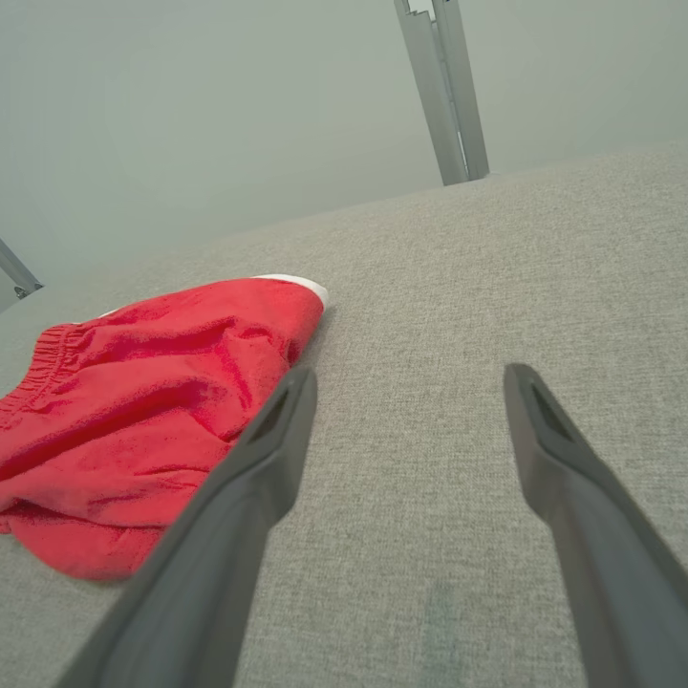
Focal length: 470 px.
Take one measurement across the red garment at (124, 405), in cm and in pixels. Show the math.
Actual size ≈ 15.4 cm
Opposite edges: (22, 543), (216, 283)
Size in the image = √((216 − 22)² + (543 − 283)²) = 324 px
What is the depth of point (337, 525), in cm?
18.3
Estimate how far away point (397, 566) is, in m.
0.164
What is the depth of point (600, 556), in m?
0.066
